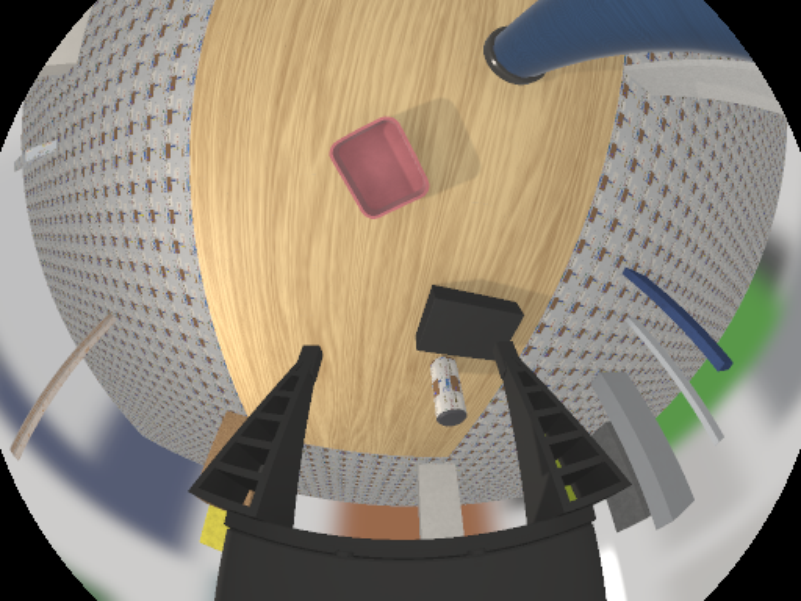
**Sideways, where's the can at 448,392 compared to the fingertips?**
Right 3 in.

**In this image, is point 280,216 less than 30 in from the tips of the fingers? True or false?**
True.

**Could you tell me how far to the left or right the box at 465,323 is from the fingers?**
Right 4 in.

**Under 20 in from my fingertips to the tray at 379,168? True or false?**
True.

**lateral delta fingertips to point 484,279**
Right 5 in.

